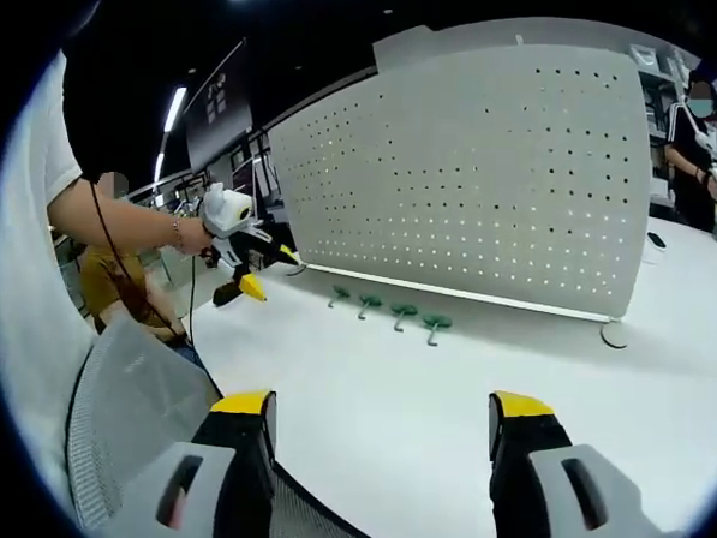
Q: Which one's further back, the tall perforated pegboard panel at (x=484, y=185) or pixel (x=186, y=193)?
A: pixel (x=186, y=193)
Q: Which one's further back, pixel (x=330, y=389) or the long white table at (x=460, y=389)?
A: pixel (x=330, y=389)
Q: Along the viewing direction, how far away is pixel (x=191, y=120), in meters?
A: 0.81
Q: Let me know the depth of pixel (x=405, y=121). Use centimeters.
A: 32
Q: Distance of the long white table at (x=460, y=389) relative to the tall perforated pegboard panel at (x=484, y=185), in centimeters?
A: 25
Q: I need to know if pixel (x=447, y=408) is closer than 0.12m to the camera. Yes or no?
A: no
